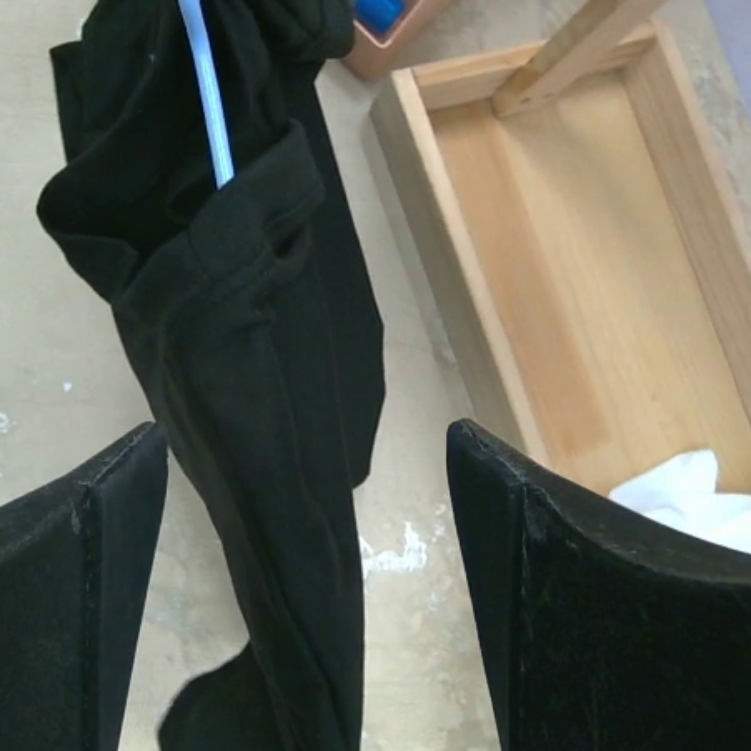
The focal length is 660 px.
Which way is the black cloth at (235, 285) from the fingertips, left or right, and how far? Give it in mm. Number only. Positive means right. -16
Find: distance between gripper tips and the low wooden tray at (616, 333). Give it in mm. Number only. 429
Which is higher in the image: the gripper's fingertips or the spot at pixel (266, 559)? the gripper's fingertips
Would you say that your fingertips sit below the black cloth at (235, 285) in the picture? yes
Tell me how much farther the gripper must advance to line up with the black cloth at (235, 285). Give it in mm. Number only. 24
